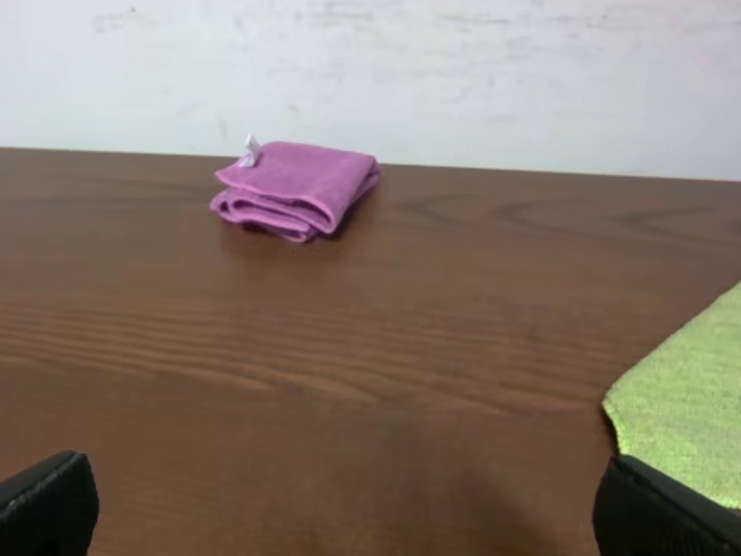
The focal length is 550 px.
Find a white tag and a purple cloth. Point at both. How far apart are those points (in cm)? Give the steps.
White tag: pixel (249, 158), depth ≈ 50.2 cm
Purple cloth: pixel (291, 195), depth ≈ 45.1 cm
Difference across the image ≈ 6.1 cm
Depth difference = 50.2 - 45.1 = 5.1 cm
Straight-line distance = √(difference across the image² + depth difference²) = √(6.1² + 5.1²) = 8.0 cm
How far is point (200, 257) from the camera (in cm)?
45.6
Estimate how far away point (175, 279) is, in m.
0.430
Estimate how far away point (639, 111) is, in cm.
56.1
